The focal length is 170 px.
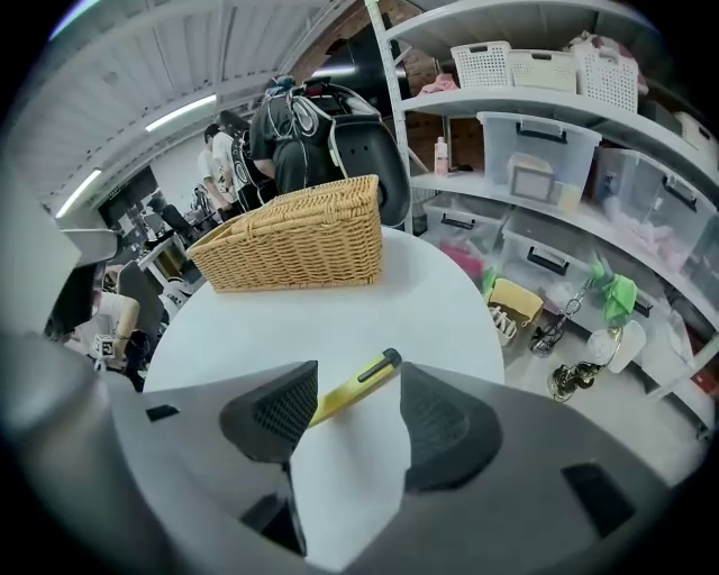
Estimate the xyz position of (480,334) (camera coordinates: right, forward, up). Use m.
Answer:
(0.106, 0.129, -0.044)

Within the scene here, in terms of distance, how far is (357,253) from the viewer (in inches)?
7.01

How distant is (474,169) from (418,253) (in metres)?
1.280

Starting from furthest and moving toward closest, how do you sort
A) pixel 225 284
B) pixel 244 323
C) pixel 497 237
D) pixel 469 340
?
pixel 497 237 > pixel 225 284 > pixel 244 323 > pixel 469 340

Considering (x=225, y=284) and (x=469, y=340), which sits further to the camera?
(x=225, y=284)

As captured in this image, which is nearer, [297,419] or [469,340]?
[297,419]

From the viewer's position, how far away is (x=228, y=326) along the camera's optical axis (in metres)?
0.199

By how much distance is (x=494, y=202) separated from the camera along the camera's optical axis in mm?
746

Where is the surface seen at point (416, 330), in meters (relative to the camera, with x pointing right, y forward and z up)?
(0.051, 0.149, -0.042)

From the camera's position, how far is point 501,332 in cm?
62.6

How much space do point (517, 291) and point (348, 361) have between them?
0.915 meters

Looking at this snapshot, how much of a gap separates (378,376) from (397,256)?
0.164 metres

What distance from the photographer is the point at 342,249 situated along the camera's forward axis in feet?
0.579

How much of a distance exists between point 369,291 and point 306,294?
82 millimetres

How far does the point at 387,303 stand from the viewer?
17.8 cm

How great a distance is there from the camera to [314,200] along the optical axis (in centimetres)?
17.8

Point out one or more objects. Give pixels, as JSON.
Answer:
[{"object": "utility knife", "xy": [348, 389]}]

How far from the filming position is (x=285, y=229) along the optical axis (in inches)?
6.48
